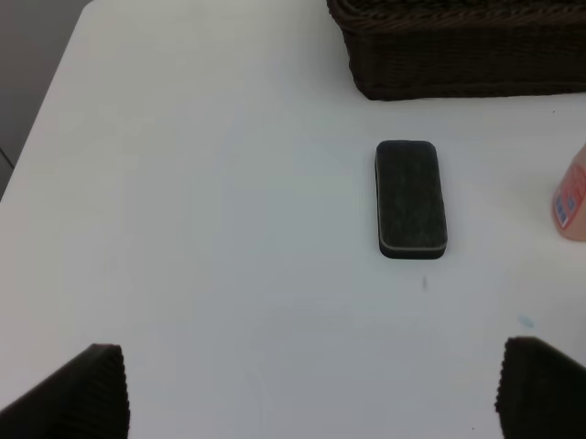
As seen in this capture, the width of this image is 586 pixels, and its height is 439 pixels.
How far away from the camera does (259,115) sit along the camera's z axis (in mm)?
516

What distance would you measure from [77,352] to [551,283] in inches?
13.49

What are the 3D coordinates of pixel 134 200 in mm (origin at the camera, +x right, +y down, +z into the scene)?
(-136, -19, 464)

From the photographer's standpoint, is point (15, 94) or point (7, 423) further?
point (15, 94)

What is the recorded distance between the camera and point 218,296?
0.41m

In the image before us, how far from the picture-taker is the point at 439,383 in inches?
14.59

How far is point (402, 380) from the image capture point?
1.222ft

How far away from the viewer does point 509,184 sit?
46.3 cm

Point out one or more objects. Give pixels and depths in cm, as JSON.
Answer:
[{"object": "eraser", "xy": [411, 198], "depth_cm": 43.9}, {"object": "tabletop", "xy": [230, 183], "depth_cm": 47.2}]

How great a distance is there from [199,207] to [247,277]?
3.14 inches

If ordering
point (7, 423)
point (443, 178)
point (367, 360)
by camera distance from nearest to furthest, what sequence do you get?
point (7, 423) → point (367, 360) → point (443, 178)

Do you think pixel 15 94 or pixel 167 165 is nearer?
pixel 167 165

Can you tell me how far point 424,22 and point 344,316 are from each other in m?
0.23

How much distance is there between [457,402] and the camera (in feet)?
1.19

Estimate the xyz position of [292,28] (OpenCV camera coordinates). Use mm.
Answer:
(-6, -205, 587)

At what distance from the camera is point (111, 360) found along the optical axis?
0.11m

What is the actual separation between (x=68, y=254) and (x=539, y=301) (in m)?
0.35

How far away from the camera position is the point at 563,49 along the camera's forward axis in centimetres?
46.3
